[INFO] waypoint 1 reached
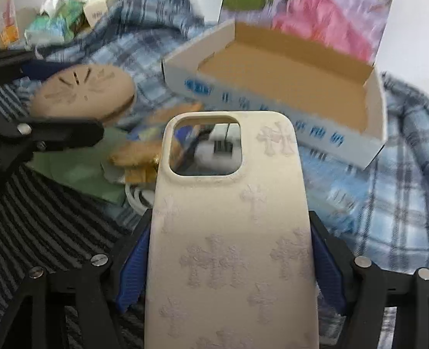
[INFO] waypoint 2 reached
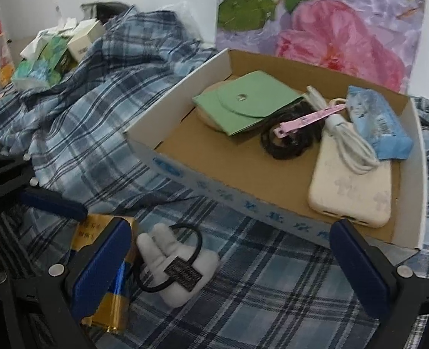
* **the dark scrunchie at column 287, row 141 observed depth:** 19.4 centimeters
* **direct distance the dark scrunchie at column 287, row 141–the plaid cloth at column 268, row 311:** 13.5 centimeters
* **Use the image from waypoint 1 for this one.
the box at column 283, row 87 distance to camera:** 28.3 centimeters
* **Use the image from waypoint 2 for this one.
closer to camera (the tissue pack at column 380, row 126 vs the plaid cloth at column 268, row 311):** the plaid cloth
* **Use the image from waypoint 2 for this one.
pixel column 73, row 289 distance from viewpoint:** 6.5 centimeters
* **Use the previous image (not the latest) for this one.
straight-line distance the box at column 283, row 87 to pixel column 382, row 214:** 19.7 centimeters
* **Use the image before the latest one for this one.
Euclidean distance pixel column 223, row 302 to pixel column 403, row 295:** 6.8 centimeters
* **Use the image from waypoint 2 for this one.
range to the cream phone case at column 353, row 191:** 16.4 centimeters
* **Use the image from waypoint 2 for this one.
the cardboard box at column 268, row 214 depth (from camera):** 15.2 centimeters
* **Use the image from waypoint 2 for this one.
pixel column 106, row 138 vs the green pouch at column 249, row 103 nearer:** the green pouch at column 249, row 103
